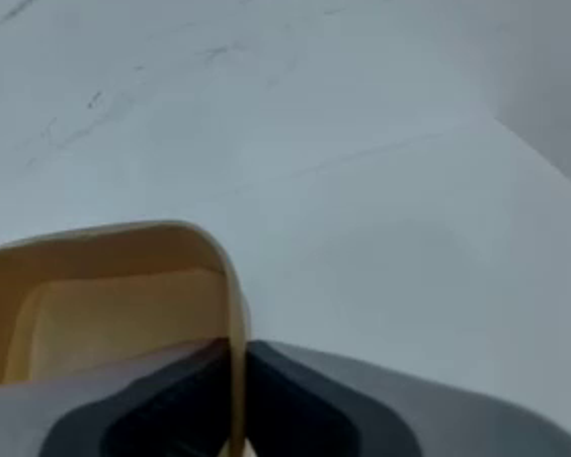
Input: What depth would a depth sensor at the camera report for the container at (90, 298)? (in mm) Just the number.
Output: 144
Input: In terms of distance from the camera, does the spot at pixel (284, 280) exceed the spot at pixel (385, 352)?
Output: Yep.
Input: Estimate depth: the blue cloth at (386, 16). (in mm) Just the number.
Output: Blue cloth not visible.
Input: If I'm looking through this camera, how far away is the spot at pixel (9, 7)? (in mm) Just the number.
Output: 198
